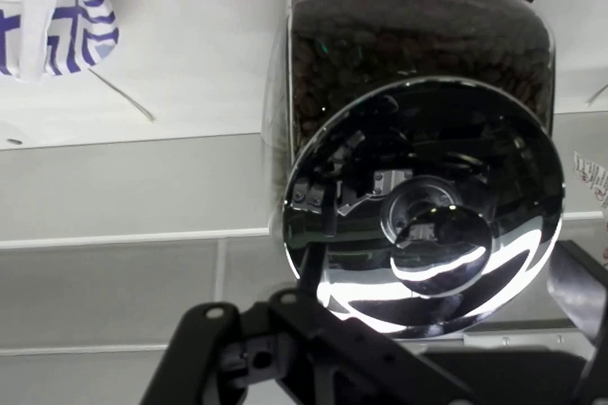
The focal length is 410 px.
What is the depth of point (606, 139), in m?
0.397
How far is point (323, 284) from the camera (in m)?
0.138
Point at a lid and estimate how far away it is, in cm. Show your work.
Location: (424, 193)
Endpoints: (339, 112), (510, 298)
Span in pixels = √((510 - 339)² + (298 - 112)²) = 253 px
Actual span ≈ 11.4 cm
Depth = focal length · actual span / span in pixels = 410 · 11.4 / 253 = 18.5 cm
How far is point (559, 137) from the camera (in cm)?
40.0
